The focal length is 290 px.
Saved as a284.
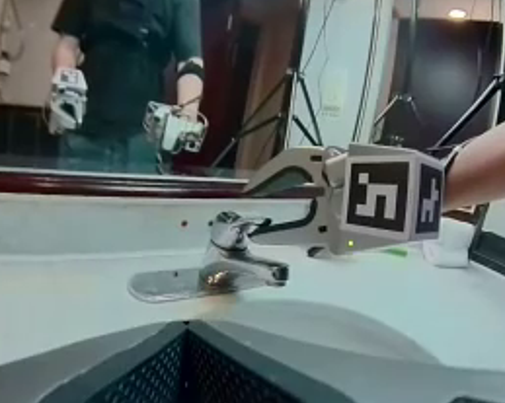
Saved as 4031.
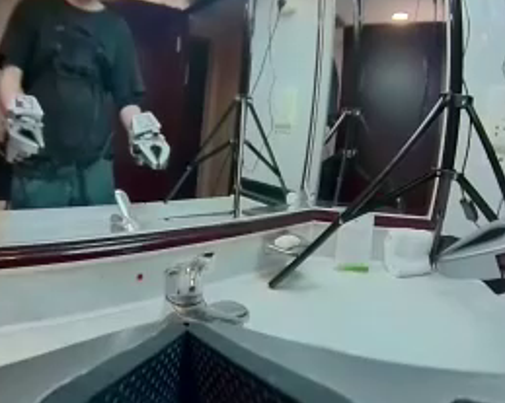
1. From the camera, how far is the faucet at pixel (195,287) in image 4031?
Roughly 39.7 cm.
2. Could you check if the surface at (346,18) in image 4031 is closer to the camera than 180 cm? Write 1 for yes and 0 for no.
1
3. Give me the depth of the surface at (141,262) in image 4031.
45.4 cm, roughly.
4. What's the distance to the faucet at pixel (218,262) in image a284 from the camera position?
40.1 cm.
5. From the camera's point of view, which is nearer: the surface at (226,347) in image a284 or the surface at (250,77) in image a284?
The nearer one is the surface at (226,347) in image a284.
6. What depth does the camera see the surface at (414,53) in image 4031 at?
I'd estimate 88.7 cm.
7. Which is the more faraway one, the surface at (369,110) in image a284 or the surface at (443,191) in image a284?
I'd go with the surface at (369,110) in image a284.
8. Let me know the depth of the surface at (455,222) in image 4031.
Its depth is about 75.6 cm.
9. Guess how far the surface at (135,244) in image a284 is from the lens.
Estimated at 44.9 cm.
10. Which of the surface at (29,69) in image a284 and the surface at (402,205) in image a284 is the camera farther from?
It's the surface at (29,69) in image a284.
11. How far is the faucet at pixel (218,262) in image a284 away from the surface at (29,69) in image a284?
My estimate is 177.0 cm.
